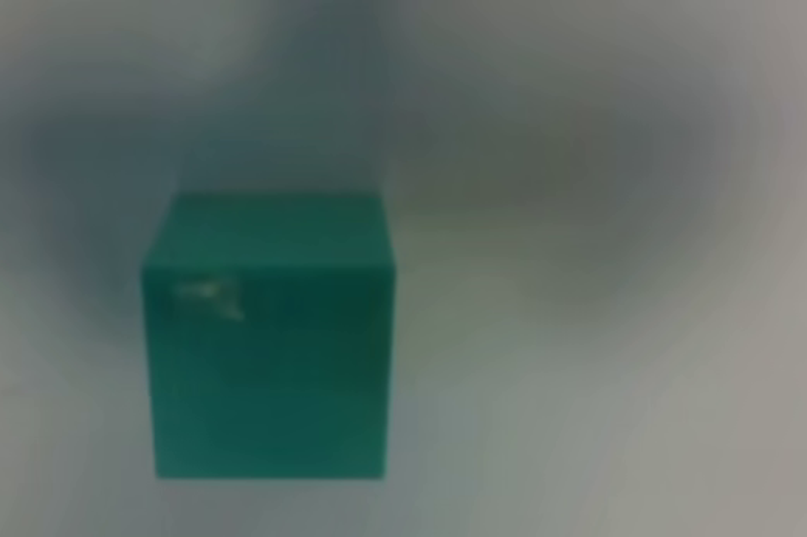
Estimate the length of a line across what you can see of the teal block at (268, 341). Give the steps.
Actual size: about 4.6 cm
Endpoints: (268, 195), (268, 477)
Size in the image = 477 - 195 = 282 px
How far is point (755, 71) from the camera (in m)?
0.146
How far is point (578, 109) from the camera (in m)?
0.147
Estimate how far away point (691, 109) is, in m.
0.147
